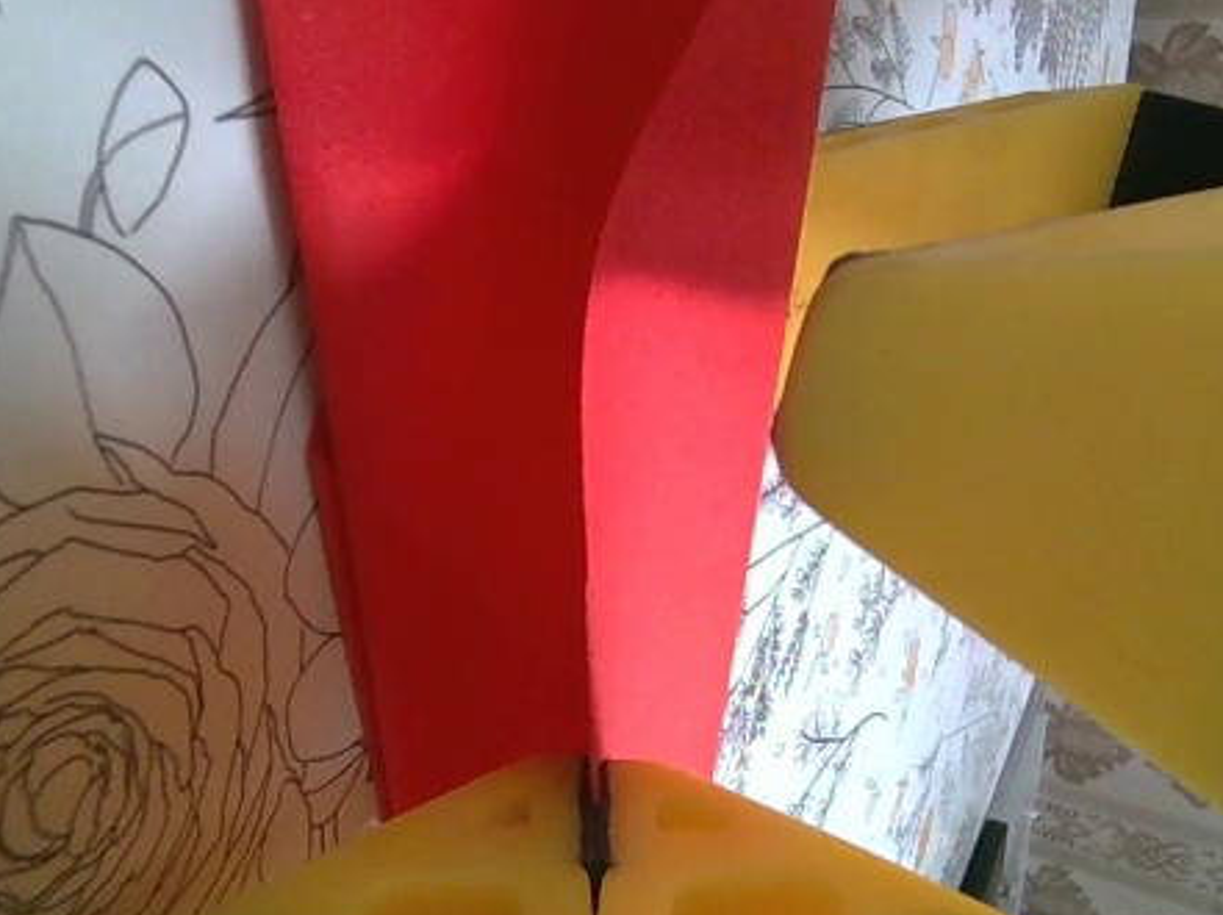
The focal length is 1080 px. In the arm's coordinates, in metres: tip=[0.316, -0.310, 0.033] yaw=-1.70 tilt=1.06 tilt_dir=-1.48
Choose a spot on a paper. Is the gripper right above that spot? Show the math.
Paper: at (511, 250)
Going straight down, the gripper lands at: (432, 759)
Gap right in the picture ~ 0.004 m
Gap up in the picture ~ 0.047 m
Picture right, in the arm's axes = (cos(yaw), sin(yaw)) = (cos(-1.70), sin(-1.70)) = (-0.129, -0.992)
Picture up, in the arm's axes = (-sin(yaw), cos(yaw)) = (0.992, -0.129)
Move = gap right * picture right + gap up * picture up = 0.004 * (-0.129, -0.992) + 0.047 * (0.992, -0.129) = (0.046, -0.010) m
New position = tip + move = (0.316, -0.310) + (0.046, -0.010) = (0.362, -0.320) m
Length of the move = sqrt(0.046**2 + (-0.010)**2) = 0.047 m
Lined up (within 0.02 m)? 0.047 >= 0.02, so no
